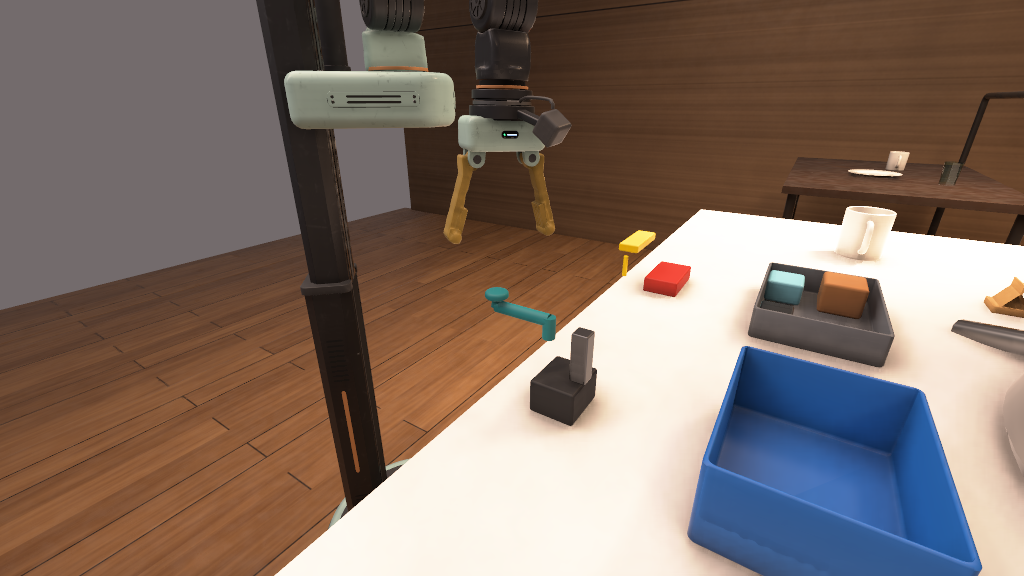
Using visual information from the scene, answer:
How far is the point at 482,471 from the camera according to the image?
0.391 metres

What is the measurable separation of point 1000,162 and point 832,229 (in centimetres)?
241.8

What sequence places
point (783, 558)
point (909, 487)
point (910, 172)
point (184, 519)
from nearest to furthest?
point (783, 558) → point (909, 487) → point (184, 519) → point (910, 172)

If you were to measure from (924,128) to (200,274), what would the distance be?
4.824 m

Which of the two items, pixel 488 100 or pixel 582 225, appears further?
pixel 582 225

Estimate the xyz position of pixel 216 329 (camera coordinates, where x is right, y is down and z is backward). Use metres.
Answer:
(-1.641, 0.230, -2.461)

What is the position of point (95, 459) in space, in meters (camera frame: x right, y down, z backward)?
(-1.472, 0.606, -1.566)

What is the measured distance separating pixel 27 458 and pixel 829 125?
4.286 meters

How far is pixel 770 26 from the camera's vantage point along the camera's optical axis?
2837 millimetres

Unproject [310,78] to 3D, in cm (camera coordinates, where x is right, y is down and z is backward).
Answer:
(-28.9, -30.1, -63.6)

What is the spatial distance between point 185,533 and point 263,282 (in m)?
2.109

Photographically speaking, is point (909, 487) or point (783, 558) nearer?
point (783, 558)

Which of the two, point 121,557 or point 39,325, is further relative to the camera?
point 39,325

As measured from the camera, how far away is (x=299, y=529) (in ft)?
4.287

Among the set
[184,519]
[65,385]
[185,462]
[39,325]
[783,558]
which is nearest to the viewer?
[783,558]

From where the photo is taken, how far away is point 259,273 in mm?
3265

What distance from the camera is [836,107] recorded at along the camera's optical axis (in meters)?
2.789

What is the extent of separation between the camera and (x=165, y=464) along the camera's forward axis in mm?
1543

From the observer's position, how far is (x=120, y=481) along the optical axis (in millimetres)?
1474

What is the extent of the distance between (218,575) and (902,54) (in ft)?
12.928

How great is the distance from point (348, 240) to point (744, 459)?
2.347ft

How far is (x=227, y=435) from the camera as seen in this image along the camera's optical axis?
1.677 meters

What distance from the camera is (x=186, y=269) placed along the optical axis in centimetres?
334.8
